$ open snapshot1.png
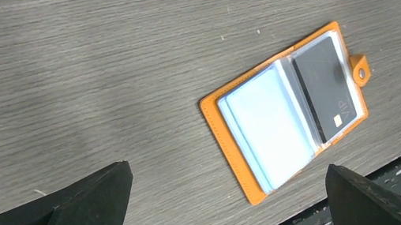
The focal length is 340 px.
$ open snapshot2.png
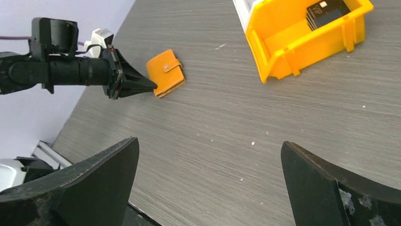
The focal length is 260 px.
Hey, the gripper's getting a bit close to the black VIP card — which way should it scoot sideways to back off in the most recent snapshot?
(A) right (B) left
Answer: B
